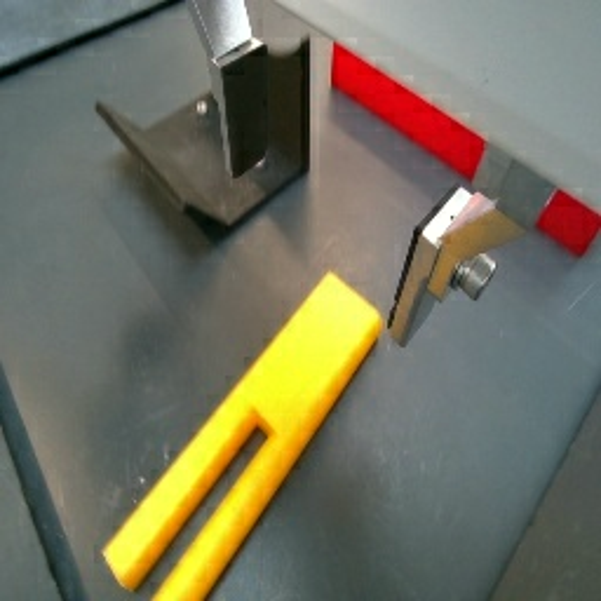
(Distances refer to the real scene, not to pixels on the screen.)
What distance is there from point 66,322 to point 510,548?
0.252 metres

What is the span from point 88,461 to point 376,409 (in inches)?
5.79

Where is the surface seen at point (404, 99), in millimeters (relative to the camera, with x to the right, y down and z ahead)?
(88, -121, 290)

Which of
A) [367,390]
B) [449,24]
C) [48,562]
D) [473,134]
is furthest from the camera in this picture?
[473,134]

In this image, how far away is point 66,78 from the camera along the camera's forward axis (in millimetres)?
361

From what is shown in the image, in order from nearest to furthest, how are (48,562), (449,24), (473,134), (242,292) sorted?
(449,24)
(48,562)
(242,292)
(473,134)

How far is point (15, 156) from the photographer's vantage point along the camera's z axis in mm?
302

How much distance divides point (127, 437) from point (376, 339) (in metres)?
0.140

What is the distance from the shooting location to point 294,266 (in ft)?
0.785

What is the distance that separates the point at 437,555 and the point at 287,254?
0.152 meters

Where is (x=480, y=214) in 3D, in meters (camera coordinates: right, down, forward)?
(0.048, -0.017, 0.094)

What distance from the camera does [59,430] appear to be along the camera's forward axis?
18.9 centimetres

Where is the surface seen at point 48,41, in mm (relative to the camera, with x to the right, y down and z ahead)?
(-254, -204, 377)

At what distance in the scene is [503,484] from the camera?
0.566 feet

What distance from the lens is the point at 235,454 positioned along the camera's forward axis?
0.597ft

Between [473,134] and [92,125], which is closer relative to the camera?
[473,134]

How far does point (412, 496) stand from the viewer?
17.1 centimetres

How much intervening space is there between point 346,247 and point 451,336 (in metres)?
0.079

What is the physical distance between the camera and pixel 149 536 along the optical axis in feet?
0.496

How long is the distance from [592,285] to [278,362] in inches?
7.92

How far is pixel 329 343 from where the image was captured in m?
0.193

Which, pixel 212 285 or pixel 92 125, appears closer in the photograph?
pixel 212 285
